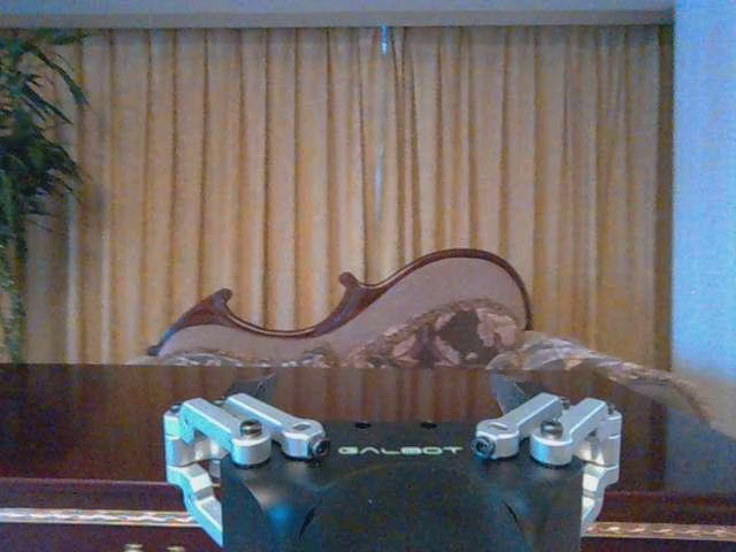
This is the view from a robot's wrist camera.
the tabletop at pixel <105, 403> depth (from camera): 0.62 metres
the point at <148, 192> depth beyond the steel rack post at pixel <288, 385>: can't see any steel rack post
